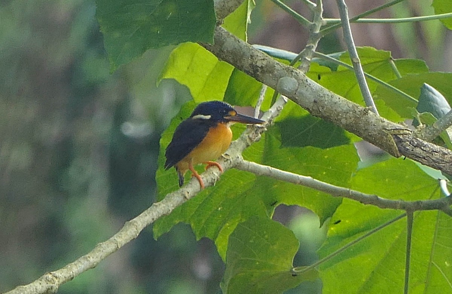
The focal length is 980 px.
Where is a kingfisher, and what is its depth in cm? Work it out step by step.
Position in the image: (203, 138)
Endpoints: (165, 169), (233, 108)
Apparent span = sqrt((233 - 165)**2 + (169 - 108)**2) = 91 px
True span ~ 8.5 cm
Depth = focal length * true span / apparent span = 980 * 8.5 / 91 = 91.5 cm
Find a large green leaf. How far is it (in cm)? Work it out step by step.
Position in the image: (260, 189)
Endpoints: (155, 223), (355, 151)
Apparent span = sqrt((355 - 155)**2 + (223 - 151)**2) = 213 px
True span ~ 19.6 cm
Depth = focal length * true span / apparent span = 980 * 19.6 / 213 = 90.2 cm
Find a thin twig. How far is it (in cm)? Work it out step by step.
Position in the image: (344, 248)
Endpoints: (293, 273), (406, 213)
Apparent span = sqrt((406 - 293)**2 + (273 - 213)**2) = 128 px
True span ~ 10.6 cm
Depth = focal length * true span / apparent span = 980 * 10.6 / 128 = 81.2 cm
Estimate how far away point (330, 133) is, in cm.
83.1
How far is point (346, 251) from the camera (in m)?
0.868
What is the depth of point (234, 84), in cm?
90.2
